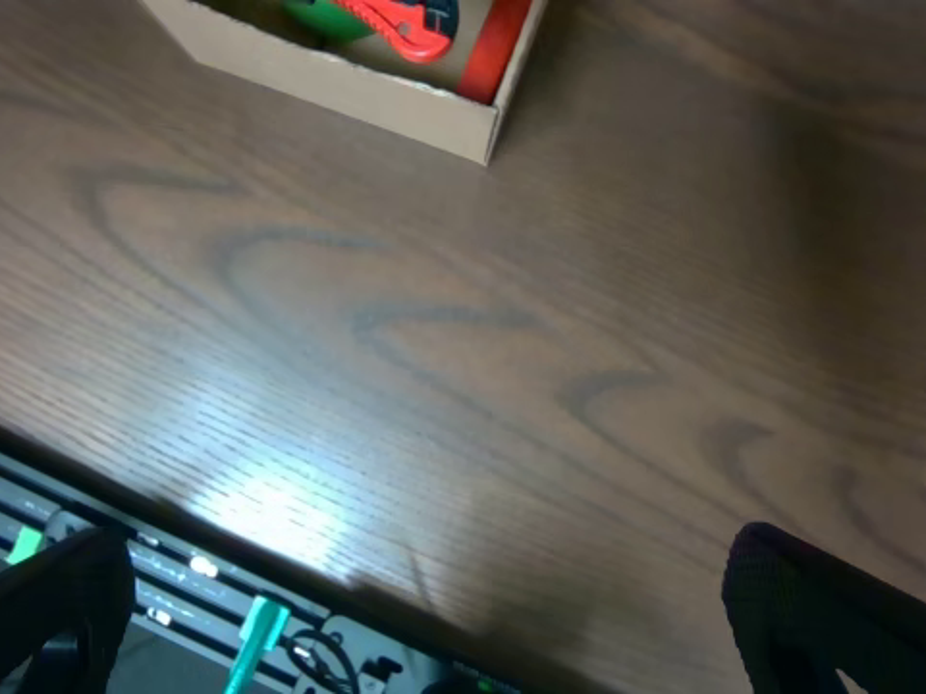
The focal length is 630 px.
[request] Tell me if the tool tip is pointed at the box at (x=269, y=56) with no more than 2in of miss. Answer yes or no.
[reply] No
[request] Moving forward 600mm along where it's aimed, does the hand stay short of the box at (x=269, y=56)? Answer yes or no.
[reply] No
